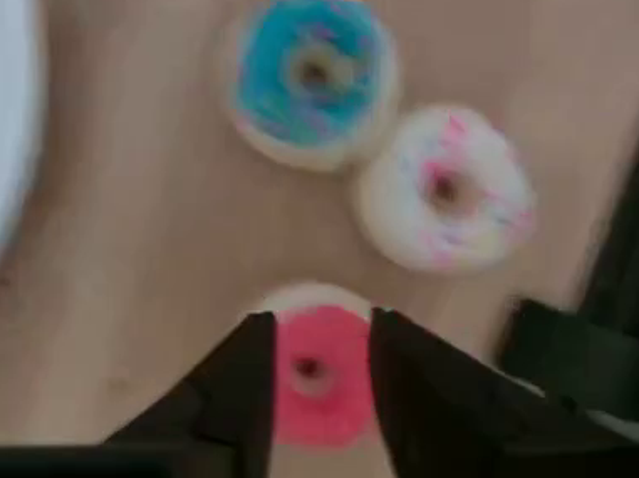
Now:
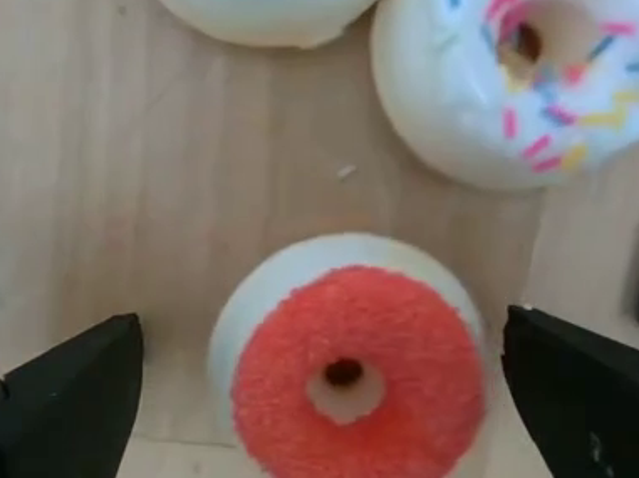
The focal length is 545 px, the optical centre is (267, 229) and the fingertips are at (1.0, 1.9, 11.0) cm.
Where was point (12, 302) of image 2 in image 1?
[111, 288]
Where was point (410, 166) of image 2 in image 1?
[370, 250]
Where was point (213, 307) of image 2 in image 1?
[239, 308]
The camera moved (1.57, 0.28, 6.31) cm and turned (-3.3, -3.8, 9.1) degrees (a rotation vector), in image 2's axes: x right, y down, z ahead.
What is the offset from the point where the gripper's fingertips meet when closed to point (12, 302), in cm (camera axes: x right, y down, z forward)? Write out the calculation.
Match in image 1: (111, 288)
Lens distortion: small
Corrected for the turn = (111, 288) rotated by (3.3, 3.8, -9.1) degrees = (159, 276)
Shift in x = 159 - 12 = 147 px
Pixels from centre = 159 - 267 = -108 px
Depth = (focal length · move right - pixels from centre · move ahead) / shift = (545 · 1.57 - (-108) · 6.31) / 147 = (855.65 - (-681.48)) / 147 = 1537.13 / 147 = 10.5 cm
Right of the camera = (x - centre x) · depth / focal length = (12 - 267) · 10.5 / 545 = -4.9 cm
Down from the camera = (y - centre y) · depth / focal length = (302 - 229) · 10.5 / 545 = 1.4 cm
From the fingertips = (right, down, depth) - fingertips = (-4.9, 1.4, 10.5) - (1.0, 1.9, 11.0) = (-5.9, -0.5, -0.5) cm
Is that point where the fingertips would close? no
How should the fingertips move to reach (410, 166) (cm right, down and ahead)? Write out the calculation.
Match in image 1: (370, 250)
Lens distortion: small
Corrected for the turn = (370, 250) rotated by (3.3, 3.8, -9.1) degrees = (407, 199)
Shift in y = 199 - 166 = 33 px
Pixels from centre = 199 - 229 = -30 px
Depth = (focal length · move down - pixels from centre · move ahead) / shift = (545 · 0.28 - (-30) · 6.31) / 33 = (152.6 - (-189.3)) / 33 = 341.9 / 33 = 10.4 cm
Right of the camera = (x - centre x) · depth / focal length = (410 - 267) · 10.4 / 545 = 2.7 cm
Down from the camera = (y - centre y) · depth / focal length = (166 - 229) · 10.4 / 545 = -1.2 cm
From the fingertips = (right, down, depth) - fingertips = (2.7, -1.2, 10.4) - (1.0, 1.9, 11.0) = (1.7, -3.1, -0.6) cm
Is that point where the fingertips would close? no
